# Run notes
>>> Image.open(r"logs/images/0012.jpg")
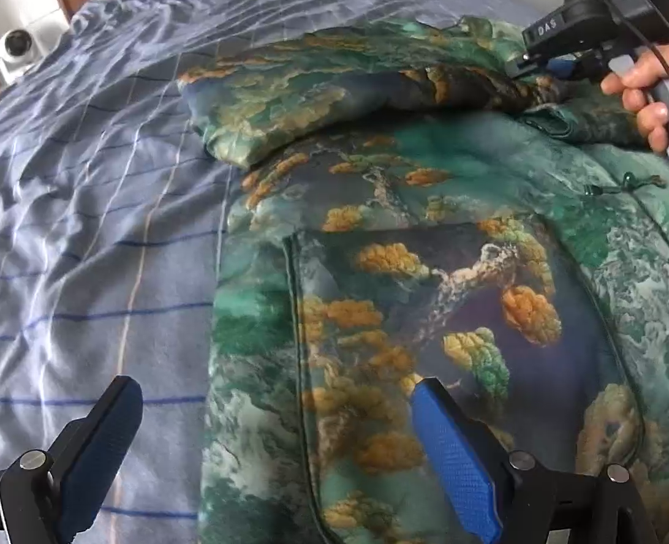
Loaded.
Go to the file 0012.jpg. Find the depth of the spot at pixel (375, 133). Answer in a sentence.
Measured from the camera, the spot at pixel (375, 133) is 24.1cm away.
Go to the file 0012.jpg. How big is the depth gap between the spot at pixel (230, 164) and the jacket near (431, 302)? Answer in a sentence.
Depth-wise, the spot at pixel (230, 164) exceeds the jacket near (431, 302) by 10.2cm.
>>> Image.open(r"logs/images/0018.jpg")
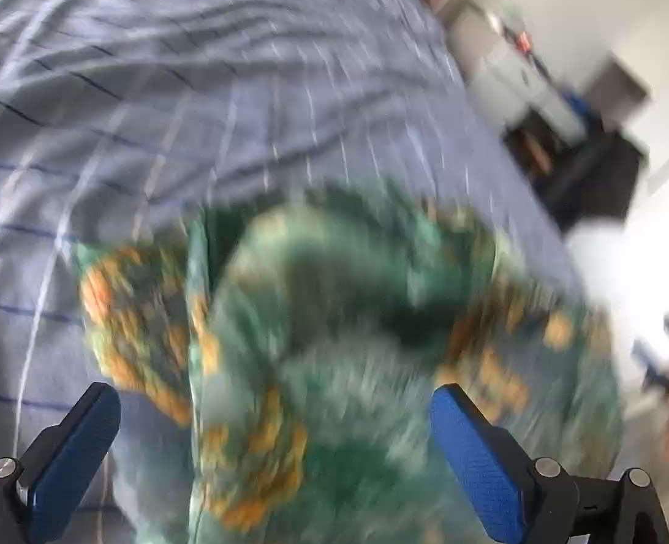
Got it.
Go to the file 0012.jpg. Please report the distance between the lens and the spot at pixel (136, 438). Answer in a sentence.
The spot at pixel (136, 438) sits 14.0cm from the camera.
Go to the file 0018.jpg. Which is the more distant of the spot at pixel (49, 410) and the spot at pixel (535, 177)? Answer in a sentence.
Between the spot at pixel (49, 410) and the spot at pixel (535, 177), the greater distance from the camera belongs to the spot at pixel (535, 177).
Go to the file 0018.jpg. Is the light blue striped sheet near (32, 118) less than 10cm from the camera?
No.
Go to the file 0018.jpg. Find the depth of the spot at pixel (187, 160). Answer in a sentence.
Seen from the camera, the spot at pixel (187, 160) lies at a depth of 27.2cm.
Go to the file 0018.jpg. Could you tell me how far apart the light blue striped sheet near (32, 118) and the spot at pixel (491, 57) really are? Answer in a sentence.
The 3D distance between the light blue striped sheet near (32, 118) and the spot at pixel (491, 57) comes to 177.7cm.
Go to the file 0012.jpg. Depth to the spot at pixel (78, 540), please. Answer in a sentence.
The spot at pixel (78, 540) sits 11.0cm from the camera.
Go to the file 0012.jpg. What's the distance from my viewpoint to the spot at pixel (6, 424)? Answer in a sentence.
The z-distance from the camera to the spot at pixel (6, 424) is 13.9cm.
